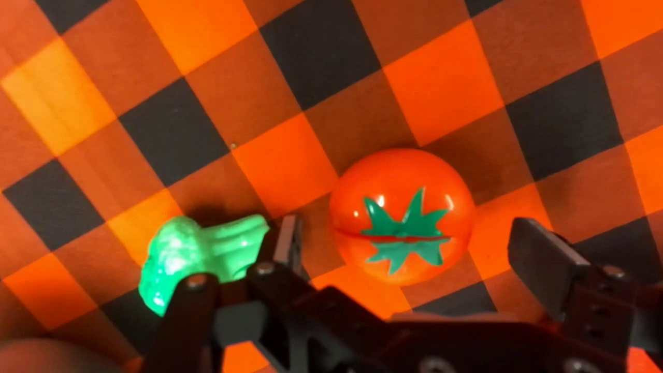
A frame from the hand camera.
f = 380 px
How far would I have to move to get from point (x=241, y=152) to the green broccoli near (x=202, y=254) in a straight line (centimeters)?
5.2 cm
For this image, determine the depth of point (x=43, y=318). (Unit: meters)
Roughly 0.227 m.
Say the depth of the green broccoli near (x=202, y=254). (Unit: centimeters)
About 16.1 cm.
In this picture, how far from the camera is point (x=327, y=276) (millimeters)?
The camera is 206 mm from point (x=327, y=276).
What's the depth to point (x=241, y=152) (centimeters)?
Maybe 18.4 cm.
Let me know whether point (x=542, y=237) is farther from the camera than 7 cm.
yep
